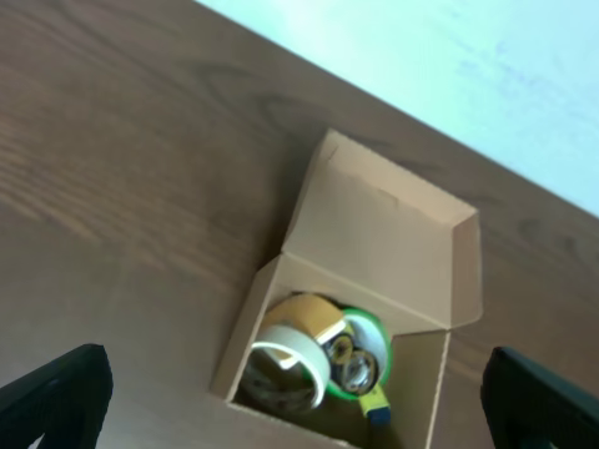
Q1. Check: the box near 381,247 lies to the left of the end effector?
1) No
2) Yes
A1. 1

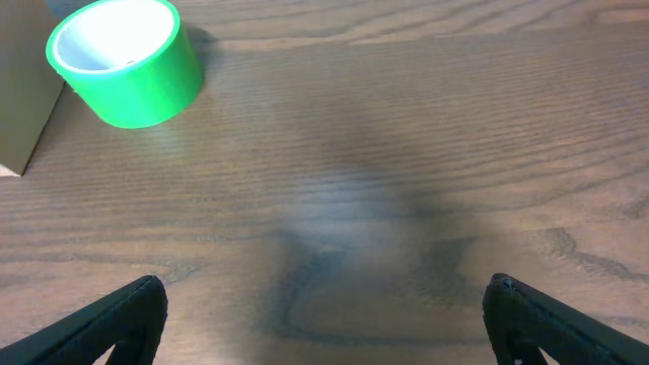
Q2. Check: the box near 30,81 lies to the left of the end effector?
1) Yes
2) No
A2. 1

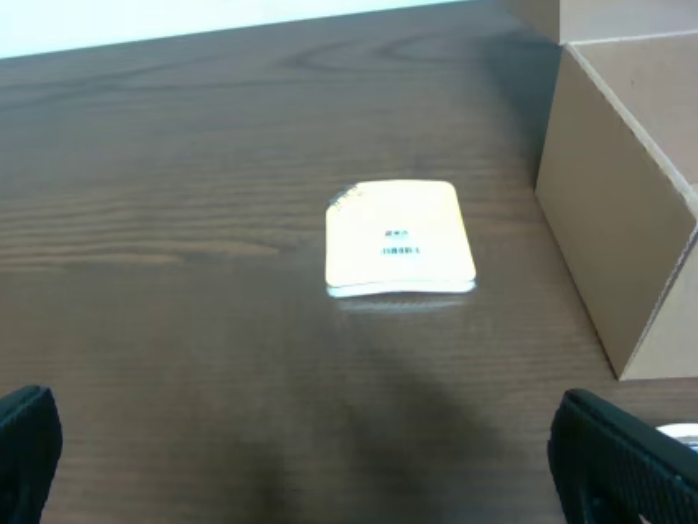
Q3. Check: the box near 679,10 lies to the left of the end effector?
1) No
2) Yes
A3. 1

